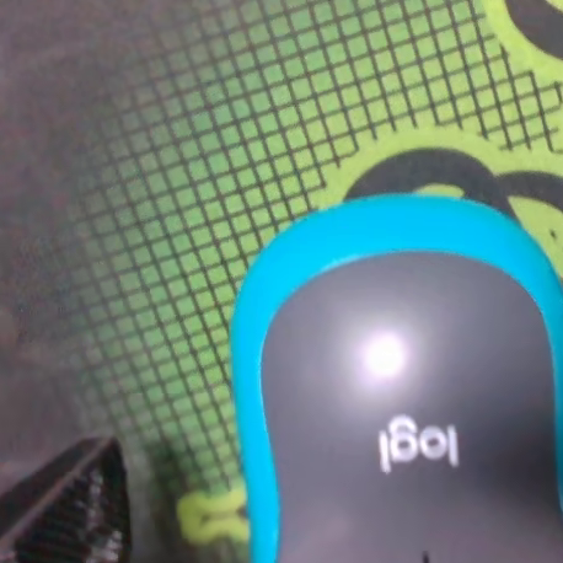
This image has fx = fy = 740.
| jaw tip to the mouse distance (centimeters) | 3 |
